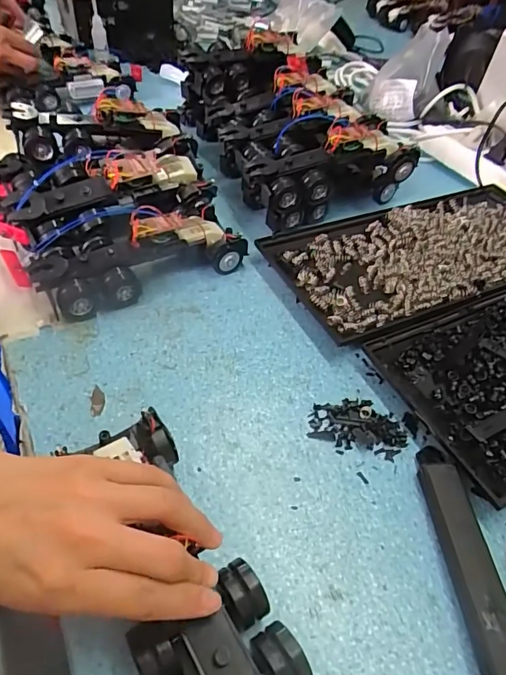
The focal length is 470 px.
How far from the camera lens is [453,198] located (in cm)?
58.4

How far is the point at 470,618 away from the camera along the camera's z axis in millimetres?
266

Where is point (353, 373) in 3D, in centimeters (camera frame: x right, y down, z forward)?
(8.6, 3.1, 40.0)

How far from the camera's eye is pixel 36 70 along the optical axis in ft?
2.250

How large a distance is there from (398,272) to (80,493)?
37.0cm

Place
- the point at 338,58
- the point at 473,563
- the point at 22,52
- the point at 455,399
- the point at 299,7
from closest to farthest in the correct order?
the point at 473,563
the point at 455,399
the point at 22,52
the point at 299,7
the point at 338,58

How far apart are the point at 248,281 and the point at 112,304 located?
0.134 meters

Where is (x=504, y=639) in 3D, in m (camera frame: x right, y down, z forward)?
(0.138, 0.166, 0.257)

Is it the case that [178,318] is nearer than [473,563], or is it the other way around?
[473,563]

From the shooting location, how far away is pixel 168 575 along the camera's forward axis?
21.5cm

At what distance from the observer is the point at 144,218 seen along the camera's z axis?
0.427 meters

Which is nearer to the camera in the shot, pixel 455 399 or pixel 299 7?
pixel 455 399

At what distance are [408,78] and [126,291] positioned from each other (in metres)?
0.572

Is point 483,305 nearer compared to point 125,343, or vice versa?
point 125,343

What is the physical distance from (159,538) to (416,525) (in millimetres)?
185

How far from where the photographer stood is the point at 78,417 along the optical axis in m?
0.345

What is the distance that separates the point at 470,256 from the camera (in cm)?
50.4

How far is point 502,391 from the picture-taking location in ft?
1.271

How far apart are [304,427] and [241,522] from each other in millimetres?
89

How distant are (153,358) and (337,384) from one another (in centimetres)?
15.5

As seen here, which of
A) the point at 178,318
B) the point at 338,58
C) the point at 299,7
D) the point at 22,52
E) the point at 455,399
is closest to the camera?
the point at 455,399

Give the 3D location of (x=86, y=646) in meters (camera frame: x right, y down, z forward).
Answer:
(-0.090, 0.166, 0.252)

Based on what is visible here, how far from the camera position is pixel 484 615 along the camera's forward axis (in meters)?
0.265
